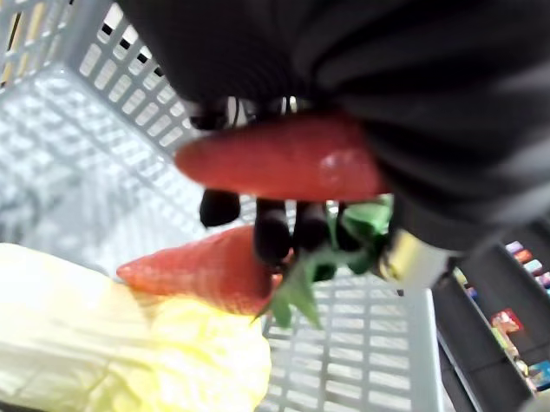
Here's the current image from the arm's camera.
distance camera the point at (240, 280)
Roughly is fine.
About 0.12 meters.
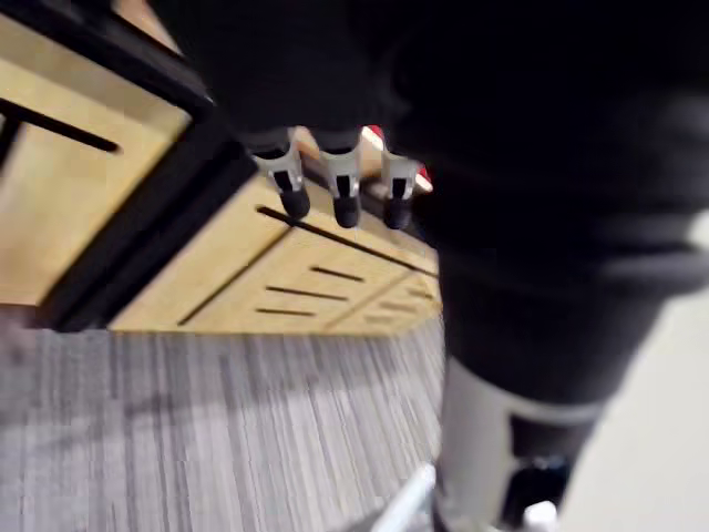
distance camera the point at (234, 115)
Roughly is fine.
About 0.08 meters.
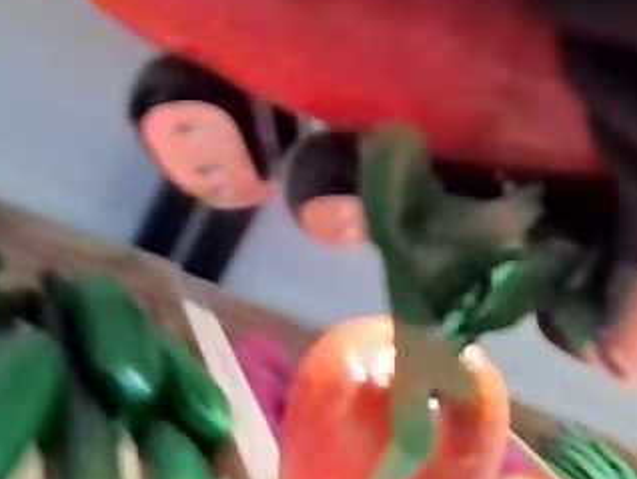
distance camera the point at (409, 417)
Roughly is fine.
About 0.09 meters.
